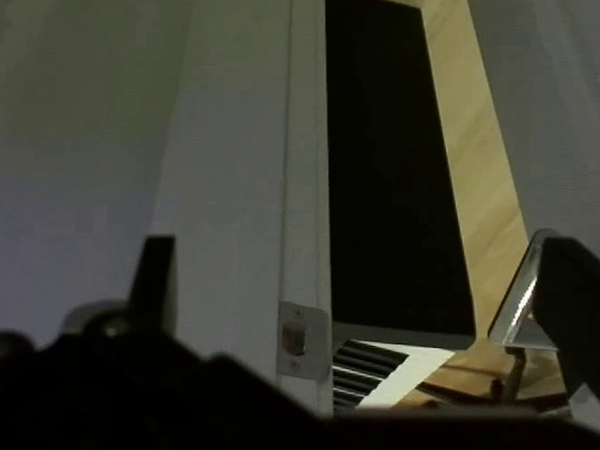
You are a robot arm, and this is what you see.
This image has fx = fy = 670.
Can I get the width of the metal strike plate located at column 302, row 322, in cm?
3.8 cm

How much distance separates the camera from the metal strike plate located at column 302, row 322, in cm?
48.2 cm

